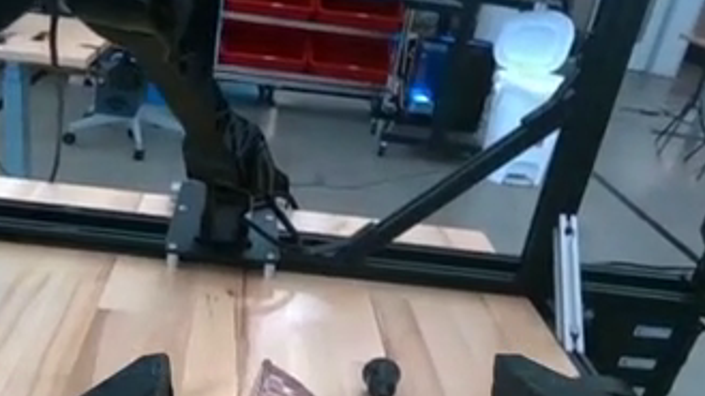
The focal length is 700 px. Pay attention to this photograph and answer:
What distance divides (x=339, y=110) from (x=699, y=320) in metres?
4.237

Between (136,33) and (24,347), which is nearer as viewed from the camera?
(136,33)

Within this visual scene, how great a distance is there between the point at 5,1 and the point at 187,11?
0.162 meters

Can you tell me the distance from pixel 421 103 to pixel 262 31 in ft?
3.826

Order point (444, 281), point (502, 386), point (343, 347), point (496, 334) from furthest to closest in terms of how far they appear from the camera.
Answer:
1. point (444, 281)
2. point (496, 334)
3. point (343, 347)
4. point (502, 386)

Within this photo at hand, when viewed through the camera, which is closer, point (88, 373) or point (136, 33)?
point (136, 33)

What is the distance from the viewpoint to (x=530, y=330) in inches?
29.90

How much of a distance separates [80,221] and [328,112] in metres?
4.226

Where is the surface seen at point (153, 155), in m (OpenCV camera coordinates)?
(-1.021, -0.217, 3.492)

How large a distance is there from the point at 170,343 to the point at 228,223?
7.36 inches

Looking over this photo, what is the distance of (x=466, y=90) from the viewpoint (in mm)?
4351

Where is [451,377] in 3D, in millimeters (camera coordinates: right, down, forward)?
(90, 168, 644)

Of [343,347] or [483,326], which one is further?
[483,326]

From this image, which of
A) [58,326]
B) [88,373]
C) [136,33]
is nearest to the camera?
[136,33]

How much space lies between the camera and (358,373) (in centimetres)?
62.2

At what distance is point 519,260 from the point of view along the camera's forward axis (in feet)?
2.846

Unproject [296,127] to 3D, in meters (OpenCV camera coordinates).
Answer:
(-0.366, -0.440, 4.469)

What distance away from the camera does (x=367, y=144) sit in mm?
4374

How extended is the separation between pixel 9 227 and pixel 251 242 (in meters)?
0.269

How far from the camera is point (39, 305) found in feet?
2.040

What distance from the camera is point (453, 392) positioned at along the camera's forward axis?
2.040ft

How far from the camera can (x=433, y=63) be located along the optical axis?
4.513 meters

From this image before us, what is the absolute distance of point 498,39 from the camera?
13.303 feet
